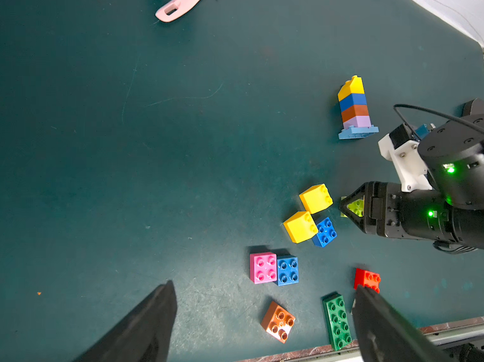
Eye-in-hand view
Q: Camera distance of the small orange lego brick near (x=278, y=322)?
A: 26.9cm
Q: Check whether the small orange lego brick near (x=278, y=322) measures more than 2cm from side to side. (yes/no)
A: yes
